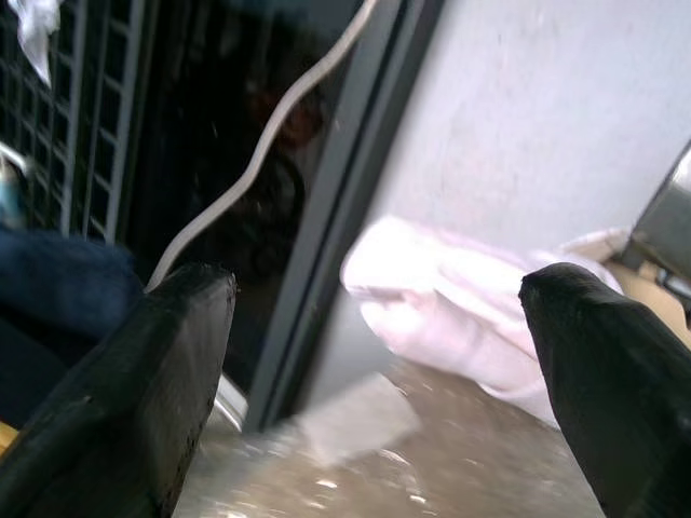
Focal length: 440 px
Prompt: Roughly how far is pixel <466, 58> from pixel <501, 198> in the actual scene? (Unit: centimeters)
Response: 18.4 centimeters

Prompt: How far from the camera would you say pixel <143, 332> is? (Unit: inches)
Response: 2.6 inches

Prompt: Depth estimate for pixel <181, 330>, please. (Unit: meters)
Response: 0.070 meters

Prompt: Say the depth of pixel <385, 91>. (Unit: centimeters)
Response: 58.7 centimeters

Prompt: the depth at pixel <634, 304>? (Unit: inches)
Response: 3.0 inches

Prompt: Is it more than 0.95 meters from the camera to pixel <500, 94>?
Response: No

